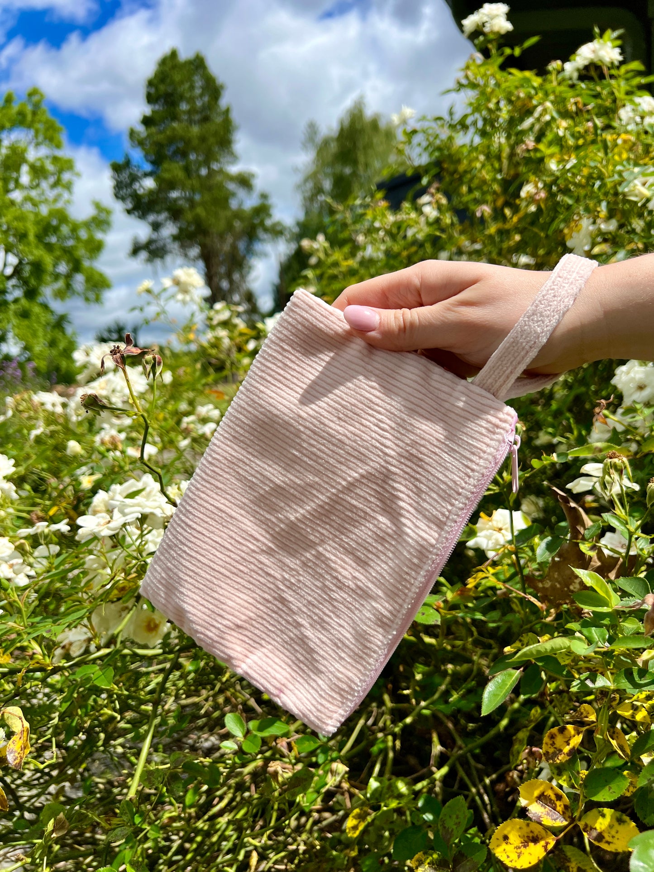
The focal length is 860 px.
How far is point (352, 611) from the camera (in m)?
0.470
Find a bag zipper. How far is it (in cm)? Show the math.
Pixel: (447, 549)
Opposite edges: (340, 721), (515, 415)
Apparent span = √((515 − 340)² + (721 − 415)²) = 353 px
Real span ≈ 18.7 cm
Distance from the camera = focal length × real span / apparent span = 860 × 18.7 / 353 = 45.6 cm
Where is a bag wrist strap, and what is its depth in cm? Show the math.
Pixel: (534, 331)
Opposite edges: (494, 394), (581, 258)
Apparent span = √((581 − 494)² + (394 − 258)²) = 161 px
Real span ≈ 8.6 cm
Distance from the camera = focal length × real span / apparent span = 860 × 8.6 / 161 = 45.9 cm
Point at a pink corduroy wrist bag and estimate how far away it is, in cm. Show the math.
Pixel: (336, 499)
Opposite edges: (221, 659), (567, 254)
Apparent span = √((567 − 221)² + (659 − 254)²) = 533 px
Real span ≈ 29.6 cm
Distance from the camera = focal length × real span / apparent span = 860 × 29.6 / 533 = 47.8 cm
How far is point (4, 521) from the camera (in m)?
0.662
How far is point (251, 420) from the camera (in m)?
0.497
